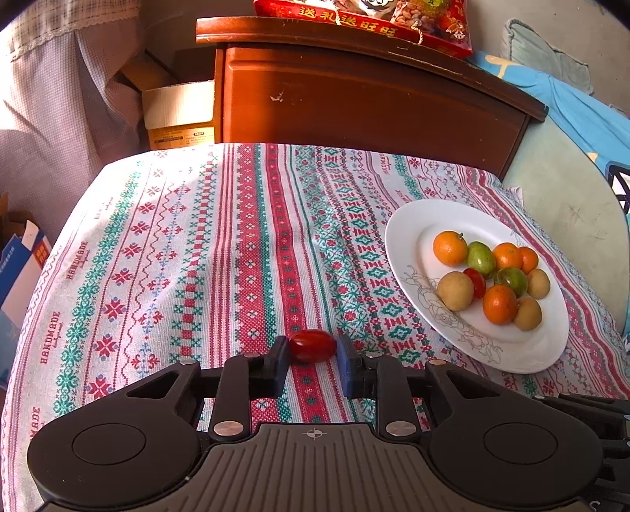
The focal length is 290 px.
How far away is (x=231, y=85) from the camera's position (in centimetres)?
26.8

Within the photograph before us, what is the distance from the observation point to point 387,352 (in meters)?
0.176

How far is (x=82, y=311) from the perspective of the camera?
0.496ft

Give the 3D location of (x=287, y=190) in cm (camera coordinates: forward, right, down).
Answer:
(27.5, -2.8, -7.9)

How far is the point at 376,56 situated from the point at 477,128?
0.180 metres

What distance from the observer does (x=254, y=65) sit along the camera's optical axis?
25.5 centimetres

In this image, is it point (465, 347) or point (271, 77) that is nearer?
point (465, 347)

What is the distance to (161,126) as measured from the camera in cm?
37.9

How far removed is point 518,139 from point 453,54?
21.7 centimetres

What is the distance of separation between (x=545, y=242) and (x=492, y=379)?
0.814 ft

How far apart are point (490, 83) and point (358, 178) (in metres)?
0.226

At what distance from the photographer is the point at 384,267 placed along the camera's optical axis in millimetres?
225

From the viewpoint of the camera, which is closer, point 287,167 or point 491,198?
point 287,167

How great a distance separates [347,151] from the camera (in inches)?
12.77

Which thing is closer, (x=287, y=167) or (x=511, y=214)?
(x=287, y=167)

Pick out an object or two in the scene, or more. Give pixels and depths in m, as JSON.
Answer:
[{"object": "red cherry tomato", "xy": [313, 345], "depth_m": 0.155}]

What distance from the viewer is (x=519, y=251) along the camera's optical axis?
0.748ft

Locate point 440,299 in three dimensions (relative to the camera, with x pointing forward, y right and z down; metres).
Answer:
(0.201, 0.090, 0.020)
